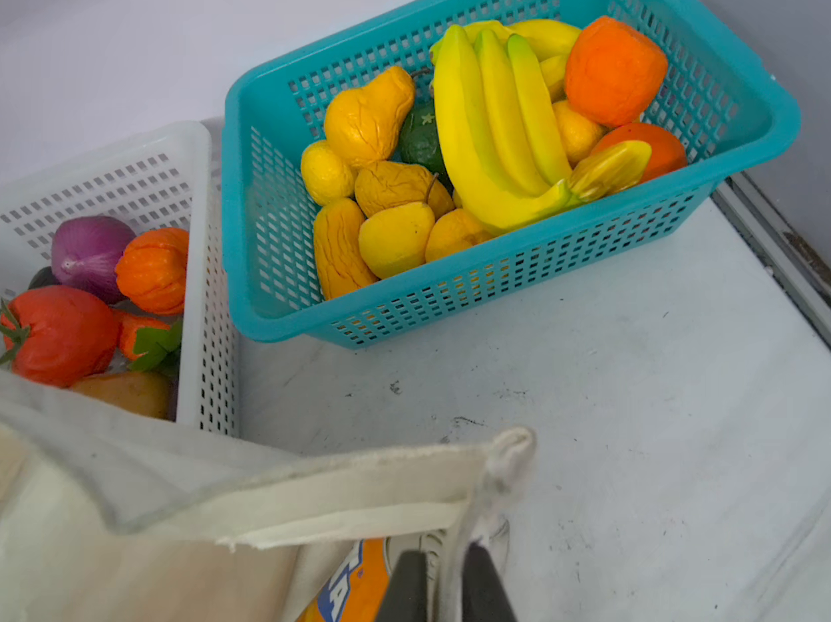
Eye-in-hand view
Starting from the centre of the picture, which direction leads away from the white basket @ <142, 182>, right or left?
right
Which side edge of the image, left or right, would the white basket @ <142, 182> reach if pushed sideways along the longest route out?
right
